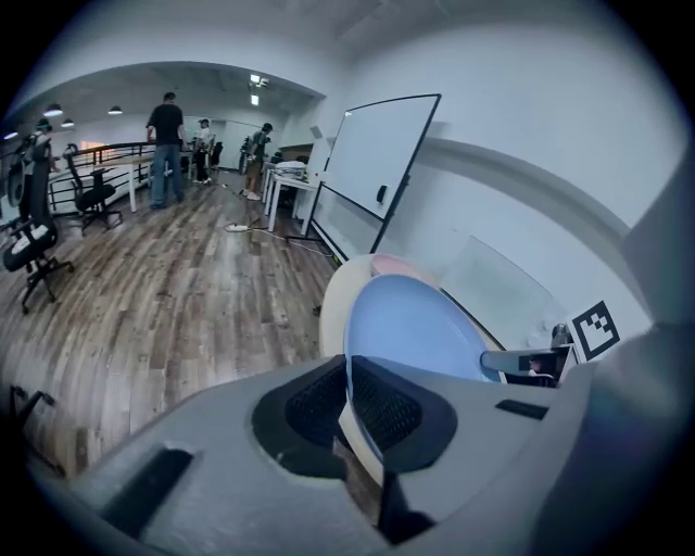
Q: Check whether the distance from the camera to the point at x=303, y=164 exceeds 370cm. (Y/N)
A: N
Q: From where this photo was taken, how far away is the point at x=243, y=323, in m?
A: Depth: 0.960m.
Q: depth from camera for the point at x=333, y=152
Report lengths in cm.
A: Somewhere near 155.4cm.
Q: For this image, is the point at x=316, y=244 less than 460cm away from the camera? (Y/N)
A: Y
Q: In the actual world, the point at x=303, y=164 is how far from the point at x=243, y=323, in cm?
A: I'd say 218.6cm.
